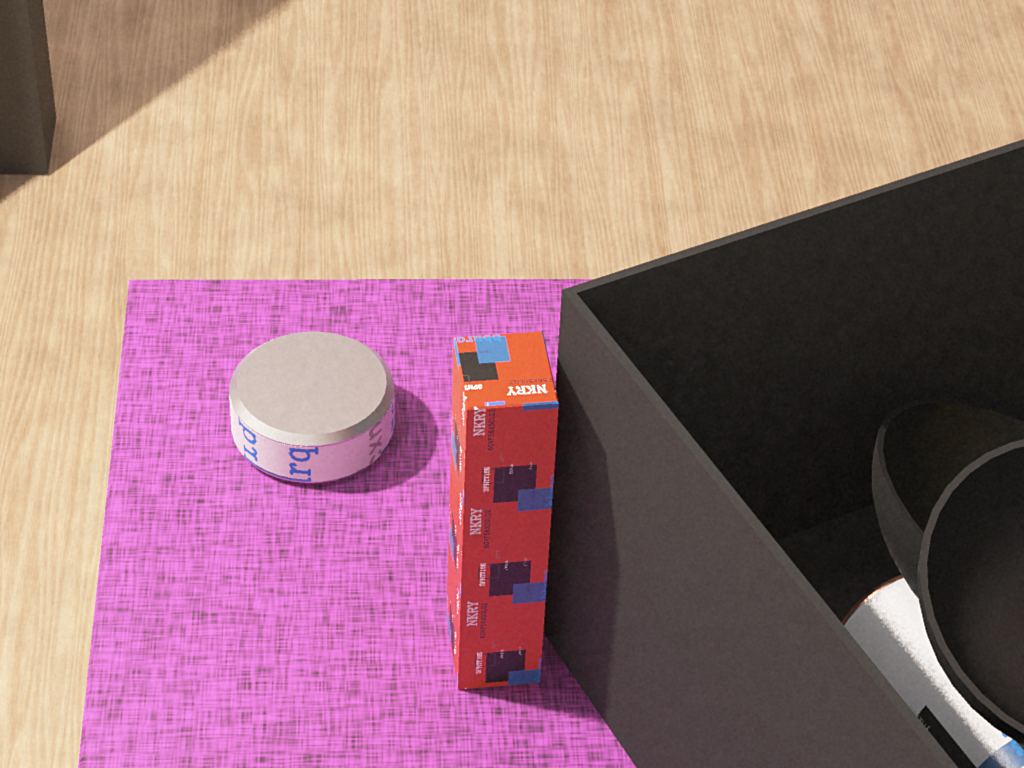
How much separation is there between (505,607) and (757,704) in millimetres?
172

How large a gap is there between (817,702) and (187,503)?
1.379ft

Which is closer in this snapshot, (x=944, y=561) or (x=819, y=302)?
(x=944, y=561)

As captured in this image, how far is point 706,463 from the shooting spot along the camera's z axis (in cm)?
97.2

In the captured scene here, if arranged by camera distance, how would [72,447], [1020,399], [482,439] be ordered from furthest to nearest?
1. [72,447]
2. [1020,399]
3. [482,439]

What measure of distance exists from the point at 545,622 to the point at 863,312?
214mm

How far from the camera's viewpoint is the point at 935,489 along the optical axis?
1.173m

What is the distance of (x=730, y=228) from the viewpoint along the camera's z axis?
8.376 feet

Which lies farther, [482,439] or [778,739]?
[482,439]

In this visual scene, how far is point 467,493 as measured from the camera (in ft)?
3.519

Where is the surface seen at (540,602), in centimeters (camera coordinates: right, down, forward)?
(1.3, 10.1, 113.0)

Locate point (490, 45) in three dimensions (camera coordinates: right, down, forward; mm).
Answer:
(-24, -383, 2771)

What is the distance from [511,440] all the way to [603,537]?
69 millimetres

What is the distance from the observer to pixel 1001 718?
950mm

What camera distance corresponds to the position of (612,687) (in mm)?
1133

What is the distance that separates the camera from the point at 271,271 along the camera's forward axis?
247.9 centimetres

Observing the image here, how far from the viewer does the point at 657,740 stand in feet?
3.618

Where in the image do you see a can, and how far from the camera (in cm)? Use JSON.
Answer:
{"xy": [312, 407], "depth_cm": 125.1}
